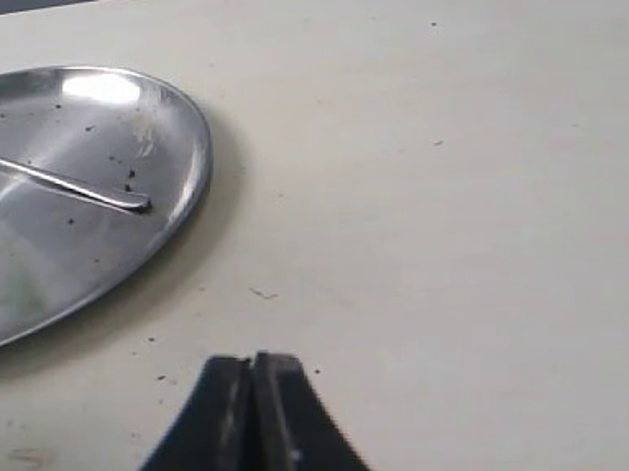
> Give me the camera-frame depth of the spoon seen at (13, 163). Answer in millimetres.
463 millimetres
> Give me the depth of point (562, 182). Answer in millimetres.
405 millimetres
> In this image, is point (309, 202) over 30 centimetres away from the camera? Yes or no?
Yes
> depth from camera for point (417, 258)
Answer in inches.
14.8 inches
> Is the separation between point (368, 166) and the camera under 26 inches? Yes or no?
Yes
